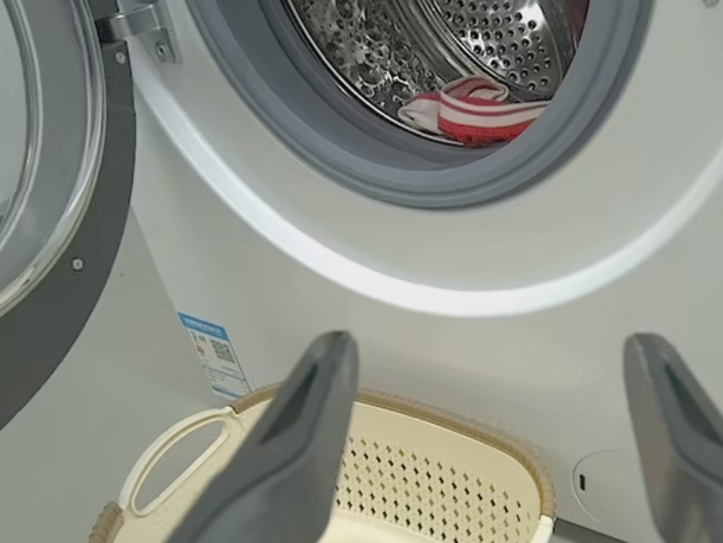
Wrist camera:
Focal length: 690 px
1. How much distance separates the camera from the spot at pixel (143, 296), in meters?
1.038m
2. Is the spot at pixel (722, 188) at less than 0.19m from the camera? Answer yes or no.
no
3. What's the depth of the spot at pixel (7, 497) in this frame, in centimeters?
72.7cm
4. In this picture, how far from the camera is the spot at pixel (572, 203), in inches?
16.1in
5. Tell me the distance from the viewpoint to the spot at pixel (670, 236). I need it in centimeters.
36.2cm
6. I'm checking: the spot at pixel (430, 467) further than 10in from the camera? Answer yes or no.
yes
